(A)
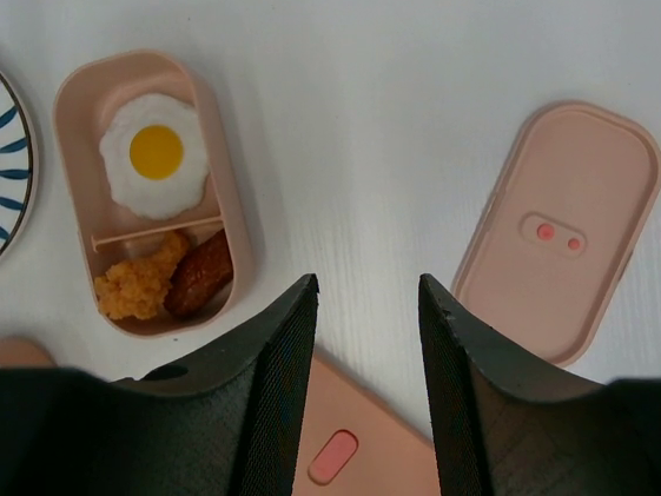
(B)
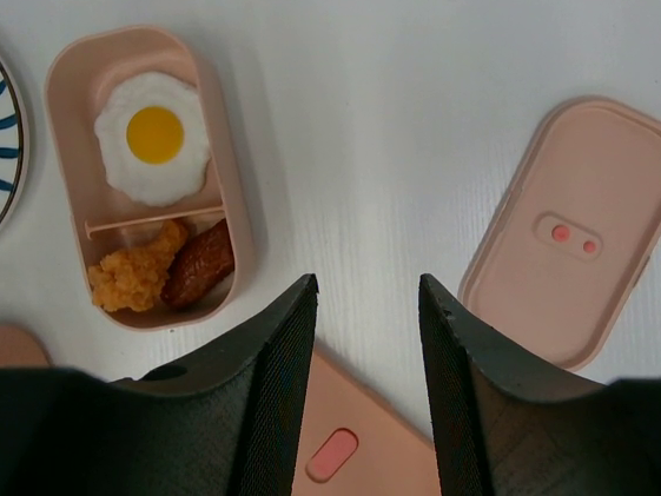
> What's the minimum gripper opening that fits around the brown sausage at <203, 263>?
approx. 3.3 centimetres
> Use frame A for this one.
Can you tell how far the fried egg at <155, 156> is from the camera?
approx. 33.6 centimetres
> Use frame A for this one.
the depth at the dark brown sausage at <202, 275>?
approx. 32.1 centimetres
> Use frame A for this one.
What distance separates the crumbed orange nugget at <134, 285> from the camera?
approx. 28.8 centimetres
